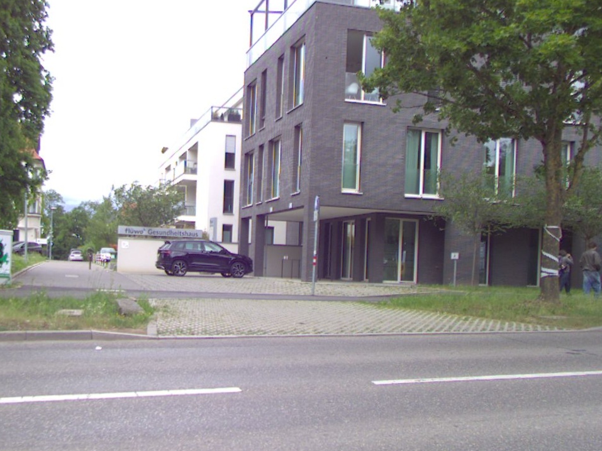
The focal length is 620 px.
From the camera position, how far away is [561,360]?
9.14 m

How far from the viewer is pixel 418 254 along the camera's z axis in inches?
1100

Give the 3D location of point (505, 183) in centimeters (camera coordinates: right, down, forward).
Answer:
(683, -134, 2307)

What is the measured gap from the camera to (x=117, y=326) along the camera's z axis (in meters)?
9.55

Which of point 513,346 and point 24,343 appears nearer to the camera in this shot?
point 24,343

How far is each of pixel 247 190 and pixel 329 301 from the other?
17039 mm

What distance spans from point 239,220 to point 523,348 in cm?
2407

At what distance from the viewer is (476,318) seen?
1371 cm

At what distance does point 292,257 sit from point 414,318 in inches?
827

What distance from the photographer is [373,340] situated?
33.0 feet

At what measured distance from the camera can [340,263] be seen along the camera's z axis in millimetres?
30315

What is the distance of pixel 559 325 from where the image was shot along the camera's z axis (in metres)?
12.9

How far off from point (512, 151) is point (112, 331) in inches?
894

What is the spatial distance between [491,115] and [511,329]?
6932 mm

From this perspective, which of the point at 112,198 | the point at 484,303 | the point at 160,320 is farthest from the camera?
the point at 112,198

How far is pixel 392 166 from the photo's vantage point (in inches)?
1012

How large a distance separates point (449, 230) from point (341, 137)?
600 centimetres

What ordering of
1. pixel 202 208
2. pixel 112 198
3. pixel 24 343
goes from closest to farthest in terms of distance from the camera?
pixel 24 343 < pixel 112 198 < pixel 202 208

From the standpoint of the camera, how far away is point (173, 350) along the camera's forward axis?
7.98m

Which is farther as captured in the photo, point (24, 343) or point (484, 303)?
point (484, 303)

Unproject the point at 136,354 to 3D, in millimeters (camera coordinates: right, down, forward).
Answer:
(-2058, 1567, 7602)

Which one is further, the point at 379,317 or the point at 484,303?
the point at 484,303

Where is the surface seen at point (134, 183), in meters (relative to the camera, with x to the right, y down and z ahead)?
(-9.02, -2.28, 33.19)
